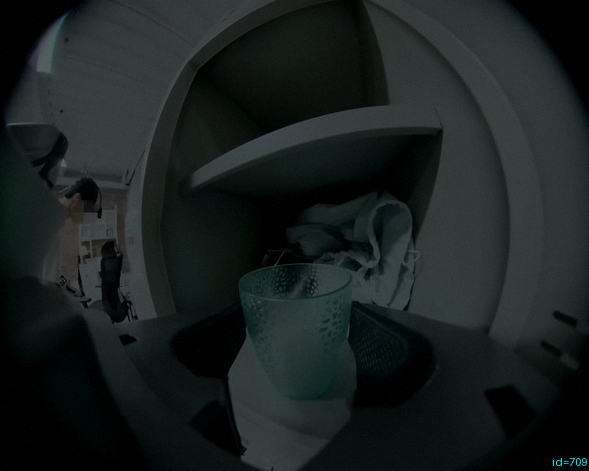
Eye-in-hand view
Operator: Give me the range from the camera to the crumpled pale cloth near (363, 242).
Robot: 19.7 centimeters
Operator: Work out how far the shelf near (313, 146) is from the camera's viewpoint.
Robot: 9.7 centimeters
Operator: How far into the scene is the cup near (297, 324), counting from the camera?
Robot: 5.9 centimeters
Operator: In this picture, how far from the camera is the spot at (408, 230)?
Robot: 12.2 centimeters
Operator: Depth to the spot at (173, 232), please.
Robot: 15.3 centimeters
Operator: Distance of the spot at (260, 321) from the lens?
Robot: 6.5 centimeters
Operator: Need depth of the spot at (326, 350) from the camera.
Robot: 6.6 centimeters
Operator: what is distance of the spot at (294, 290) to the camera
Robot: 10.6 centimeters
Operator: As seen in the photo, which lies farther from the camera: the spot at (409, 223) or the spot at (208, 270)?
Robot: the spot at (208, 270)
